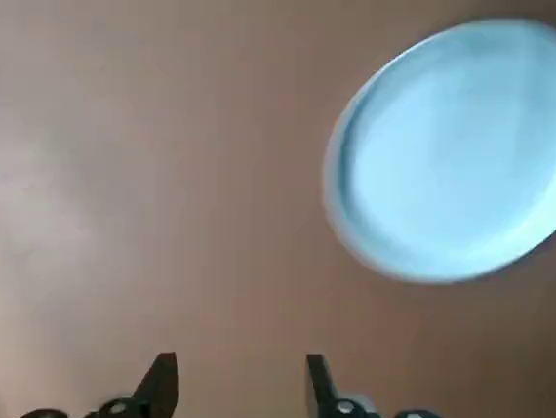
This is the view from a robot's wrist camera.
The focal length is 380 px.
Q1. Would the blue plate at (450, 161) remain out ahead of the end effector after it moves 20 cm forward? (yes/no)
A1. No.

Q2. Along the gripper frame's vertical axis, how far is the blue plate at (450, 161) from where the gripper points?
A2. Up: 9.5 cm.

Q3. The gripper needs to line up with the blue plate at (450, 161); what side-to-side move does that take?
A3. Right: 15.0 cm.

